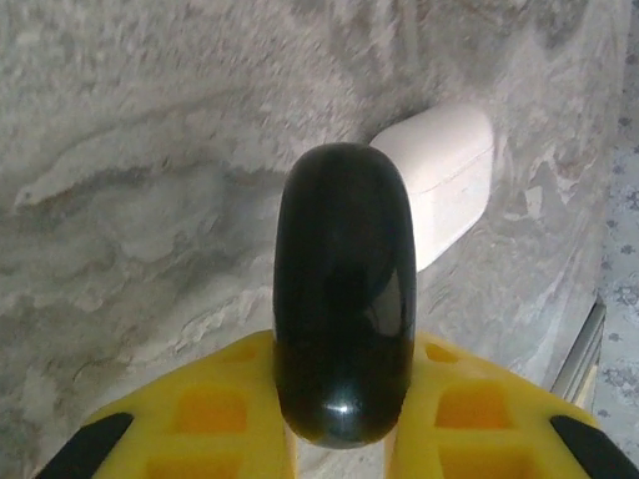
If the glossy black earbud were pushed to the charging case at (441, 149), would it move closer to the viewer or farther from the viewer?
farther
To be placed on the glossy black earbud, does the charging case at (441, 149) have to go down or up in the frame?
down
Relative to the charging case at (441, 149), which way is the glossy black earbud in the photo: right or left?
left
